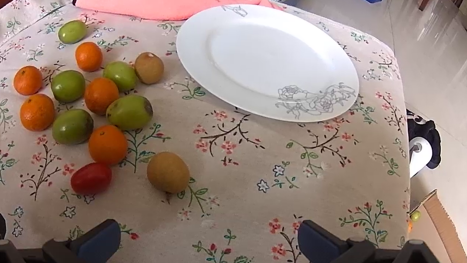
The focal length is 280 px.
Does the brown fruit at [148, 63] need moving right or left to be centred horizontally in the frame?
right
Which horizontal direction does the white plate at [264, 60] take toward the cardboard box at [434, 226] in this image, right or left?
right
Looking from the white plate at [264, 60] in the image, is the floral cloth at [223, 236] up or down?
down
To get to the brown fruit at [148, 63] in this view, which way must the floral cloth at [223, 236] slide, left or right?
left
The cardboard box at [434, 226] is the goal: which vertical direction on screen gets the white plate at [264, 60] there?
down
